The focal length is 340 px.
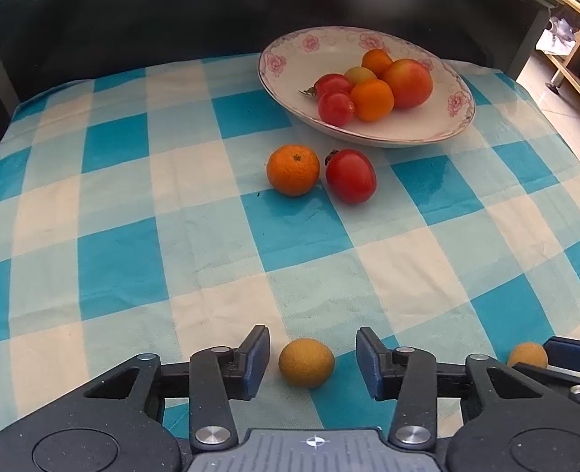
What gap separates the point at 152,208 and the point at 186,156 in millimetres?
49

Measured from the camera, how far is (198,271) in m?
0.186

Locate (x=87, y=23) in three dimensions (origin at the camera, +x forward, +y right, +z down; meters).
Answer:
(0.227, -0.192, -0.200)

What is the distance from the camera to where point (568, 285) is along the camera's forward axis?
19.0 centimetres

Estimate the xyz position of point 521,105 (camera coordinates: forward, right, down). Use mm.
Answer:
(300, 261, -155)

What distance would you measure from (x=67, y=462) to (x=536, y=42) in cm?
54.8

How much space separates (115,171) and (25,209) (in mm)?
79

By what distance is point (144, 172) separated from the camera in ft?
0.726

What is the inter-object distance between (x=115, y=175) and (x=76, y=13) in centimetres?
17.8

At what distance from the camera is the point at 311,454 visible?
0.054 m

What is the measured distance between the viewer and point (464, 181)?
237mm

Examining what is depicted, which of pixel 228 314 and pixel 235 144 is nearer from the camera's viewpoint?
pixel 228 314

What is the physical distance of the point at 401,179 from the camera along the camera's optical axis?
0.769 feet

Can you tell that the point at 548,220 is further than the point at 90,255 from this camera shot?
Yes

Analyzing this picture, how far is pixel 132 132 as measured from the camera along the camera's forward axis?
0.243 metres

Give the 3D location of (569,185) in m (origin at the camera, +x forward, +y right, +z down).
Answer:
(0.241, 0.267, -0.054)

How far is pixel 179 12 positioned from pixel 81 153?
6.09 inches

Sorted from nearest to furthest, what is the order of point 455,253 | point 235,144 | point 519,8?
point 455,253
point 235,144
point 519,8

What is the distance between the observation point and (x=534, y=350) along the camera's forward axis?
0.146m

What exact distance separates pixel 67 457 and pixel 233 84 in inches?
11.79

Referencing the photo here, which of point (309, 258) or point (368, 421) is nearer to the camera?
point (368, 421)

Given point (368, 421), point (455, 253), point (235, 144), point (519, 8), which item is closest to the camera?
point (368, 421)

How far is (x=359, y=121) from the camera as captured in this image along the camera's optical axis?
250 mm
